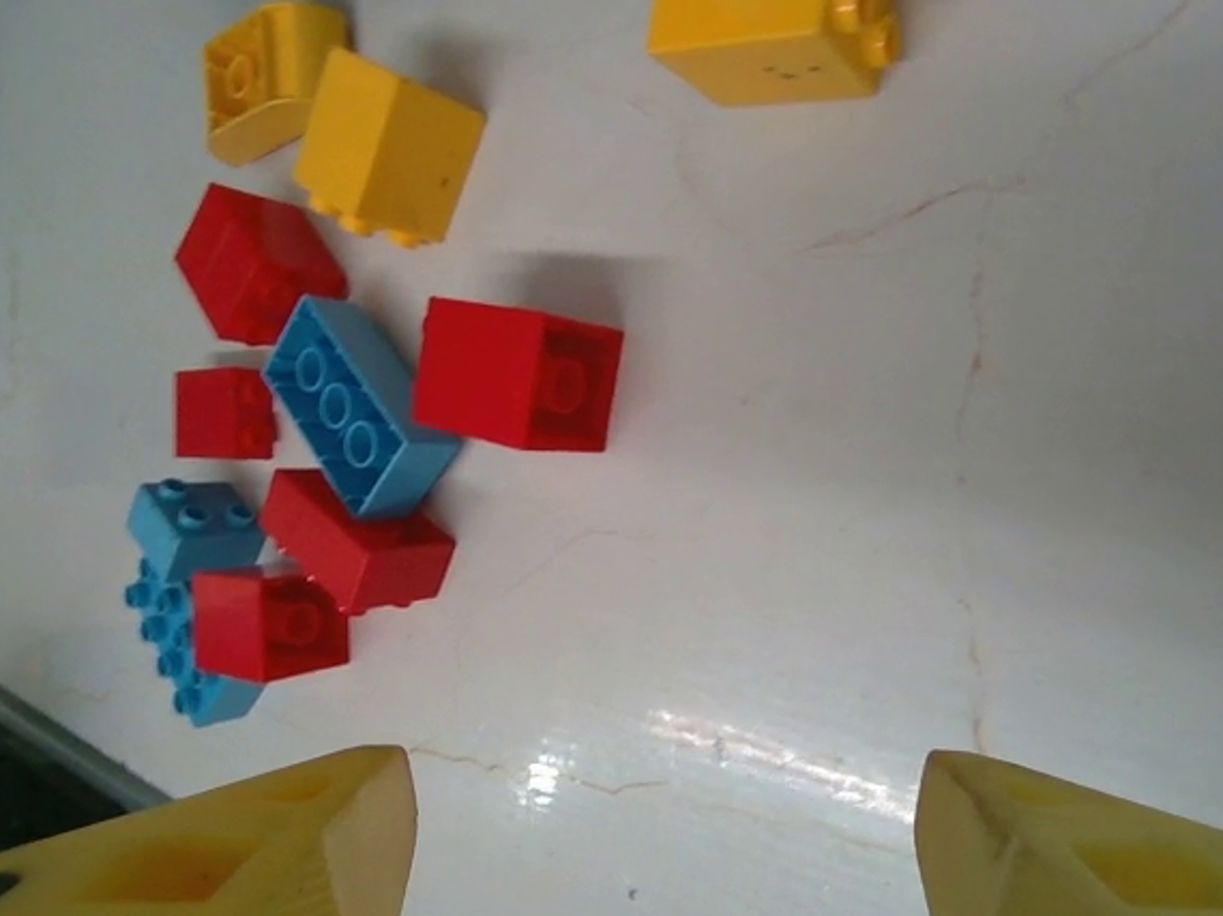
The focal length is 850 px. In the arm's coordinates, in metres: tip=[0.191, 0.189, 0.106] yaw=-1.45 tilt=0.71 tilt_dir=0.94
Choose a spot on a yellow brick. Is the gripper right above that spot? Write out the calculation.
Yellow brick: at (752, 39)
Going straight down, the gripper lands at: (912, 650)
Offset right in the image ≈ -0.021 m
Offset up in the image ≈ 0.118 m
Image right, in the arm's axes = (cos(yaw), sin(yaw)) = (cos(-1.45), sin(-1.45)) = (0.121, -0.993)
Image up, in the arm's axes = (-sin(yaw), cos(yaw)) = (0.993, 0.121)
Move = offset right × image right + offset up × image up = -0.021 × (0.121, -0.993) + 0.118 × (0.993, 0.121) = (0.115, 0.035) m
Goal = tip + move = (0.191, 0.189) + (0.115, 0.035) = (0.306, 0.224) m
Length of the move = √(0.115² + 0.035²) = 0.120 m
Lined up (within 0.02 m)? 0.120 ≥ 0.02, so no
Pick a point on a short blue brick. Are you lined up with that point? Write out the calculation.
Short blue brick: at (194, 526)
Going straight down, the gripper lands at: (912, 650)
Offset right in the image ≈ -0.232 m
Offset up in the image ≈ 0.019 m
Image right, in the arm's axes = (cos(yaw), sin(yaw)) = (cos(-1.45), sin(-1.45)) = (0.121, -0.993)
Image up, in the arm's axes = (-sin(yaw), cos(yaw)) = (0.993, 0.121)
Move = offset right × image right + offset up × image up = -0.232 × (0.121, -0.993) + 0.019 × (0.993, 0.121) = (-0.009, 0.233) m
Goal = tip + move = (0.191, 0.189) + (-0.009, 0.233) = (0.182, 0.422) m
Length of the move = √((-0.009)² + 0.233²) = 0.233 m
Lined up (within 0.02 m)? 0.233 ≥ 0.02, so no
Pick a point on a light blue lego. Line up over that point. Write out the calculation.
Light blue lego: at (337, 372)
Going straight down, the gripper lands at: (912, 650)
Offset right in the image ≈ -0.161 m
Offset up in the image ≈ 0.067 m
Image right, in the arm's axes = (cos(yaw), sin(yaw)) = (cos(-1.45), sin(-1.45)) = (0.121, -0.993)
Image up, in the arm's axes = (-sin(yaw), cos(yaw)) = (0.993, 0.121)
Move = offset right × image right + offset up × image up = -0.161 × (0.121, -0.993) + 0.067 × (0.993, 0.121) = (0.047, 0.168) m
Goal = tip + move = (0.191, 0.189) + (0.047, 0.168) = (0.238, 0.357) m
Length of the move = √(0.047² + 0.168²) = 0.174 m
Already lined up (within 0.02 m)? 0.174 ≥ 0.02, so no
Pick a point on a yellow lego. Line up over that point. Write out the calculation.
Yellow lego: at (389, 146)
Going straight down, the gripper lands at: (912, 650)
Offset right in the image ≈ -0.128 m
Offset up in the image ≈ 0.122 m
Image right, in the arm's axes = (cos(yaw), sin(yaw)) = (cos(-1.45), sin(-1.45)) = (0.121, -0.993)
Image up, in the arm's axes = (-sin(yaw), cos(yaw)) = (0.993, 0.121)
Move = offset right × image right + offset up × image up = -0.128 × (0.121, -0.993) + 0.122 × (0.993, 0.121) = (0.106, 0.142) m
Goal = tip + move = (0.191, 0.189) + (0.106, 0.142) = (0.297, 0.331) m
Length of the move = √(0.106² + 0.142²) = 0.177 m
Already lined up (within 0.02 m)? 0.177 ≥ 0.02, so no
